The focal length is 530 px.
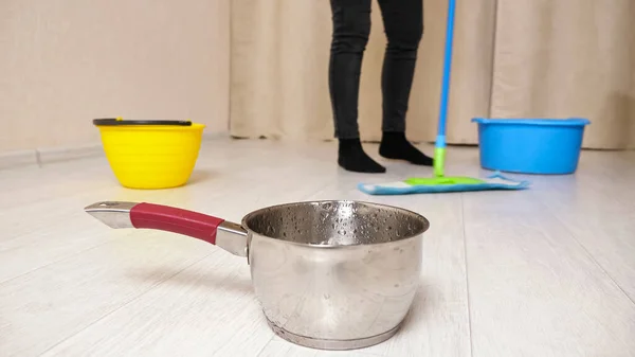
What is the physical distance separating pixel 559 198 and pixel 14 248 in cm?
106

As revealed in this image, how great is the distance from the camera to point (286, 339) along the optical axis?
466 millimetres

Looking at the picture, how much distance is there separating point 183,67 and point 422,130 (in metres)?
1.09

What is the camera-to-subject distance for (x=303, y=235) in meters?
0.59

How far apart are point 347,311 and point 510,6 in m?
2.05

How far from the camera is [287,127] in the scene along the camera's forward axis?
2607 mm

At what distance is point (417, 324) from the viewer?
50 cm

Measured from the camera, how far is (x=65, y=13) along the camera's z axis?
155 centimetres

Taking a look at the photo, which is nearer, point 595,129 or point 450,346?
point 450,346

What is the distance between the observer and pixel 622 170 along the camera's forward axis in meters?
1.69

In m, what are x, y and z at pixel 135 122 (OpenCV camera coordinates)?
(-0.39, -0.12, 1.13)

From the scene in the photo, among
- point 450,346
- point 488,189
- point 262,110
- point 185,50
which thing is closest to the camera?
point 450,346

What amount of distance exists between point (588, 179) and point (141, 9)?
1.56 m

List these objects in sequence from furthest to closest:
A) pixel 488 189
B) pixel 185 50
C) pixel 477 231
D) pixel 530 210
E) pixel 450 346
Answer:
pixel 185 50
pixel 488 189
pixel 530 210
pixel 477 231
pixel 450 346

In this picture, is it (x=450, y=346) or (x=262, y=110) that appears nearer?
(x=450, y=346)

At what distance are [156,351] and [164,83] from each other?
174 centimetres

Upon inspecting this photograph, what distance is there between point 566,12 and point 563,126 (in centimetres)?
82

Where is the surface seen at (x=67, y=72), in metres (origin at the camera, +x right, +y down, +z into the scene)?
(-0.75, -0.32, 1.58)

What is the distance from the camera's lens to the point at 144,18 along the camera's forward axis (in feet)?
6.21

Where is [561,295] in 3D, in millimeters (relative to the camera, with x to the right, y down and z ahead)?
(270, 129, 584)

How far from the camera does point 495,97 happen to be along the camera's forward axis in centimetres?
226

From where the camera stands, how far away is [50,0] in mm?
1489

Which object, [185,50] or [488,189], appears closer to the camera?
[488,189]
